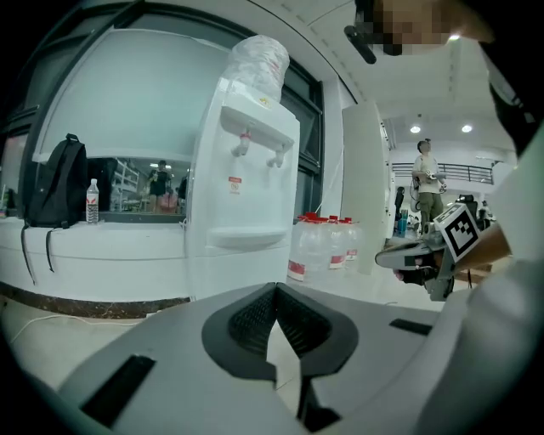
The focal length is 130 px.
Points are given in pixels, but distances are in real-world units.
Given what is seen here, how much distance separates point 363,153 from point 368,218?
666 mm

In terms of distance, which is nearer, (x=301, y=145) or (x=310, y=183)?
(x=301, y=145)

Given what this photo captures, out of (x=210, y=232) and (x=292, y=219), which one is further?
(x=292, y=219)

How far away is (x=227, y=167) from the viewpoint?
293 mm

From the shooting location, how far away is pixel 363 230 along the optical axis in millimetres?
1076

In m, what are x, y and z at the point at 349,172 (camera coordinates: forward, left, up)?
(1.190, -0.799, 0.472)

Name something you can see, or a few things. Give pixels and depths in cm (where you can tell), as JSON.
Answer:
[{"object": "backpack", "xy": [55, 183]}, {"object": "cabinet door", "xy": [228, 274], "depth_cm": 29.1}, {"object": "small bottle", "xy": [92, 203]}]

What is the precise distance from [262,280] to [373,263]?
1.162 metres

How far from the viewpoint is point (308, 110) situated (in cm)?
132.4

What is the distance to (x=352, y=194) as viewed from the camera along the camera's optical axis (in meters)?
1.170

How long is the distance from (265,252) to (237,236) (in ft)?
0.390

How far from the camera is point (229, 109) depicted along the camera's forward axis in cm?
24.0

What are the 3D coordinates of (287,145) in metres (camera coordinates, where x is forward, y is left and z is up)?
(0.384, -0.047, 0.235)

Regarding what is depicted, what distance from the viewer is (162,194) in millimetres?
653

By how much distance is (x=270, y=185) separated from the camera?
38.1cm

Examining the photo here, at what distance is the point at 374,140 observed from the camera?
0.967m

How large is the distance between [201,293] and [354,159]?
156.5cm

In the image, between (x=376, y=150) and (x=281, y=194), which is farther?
(x=376, y=150)
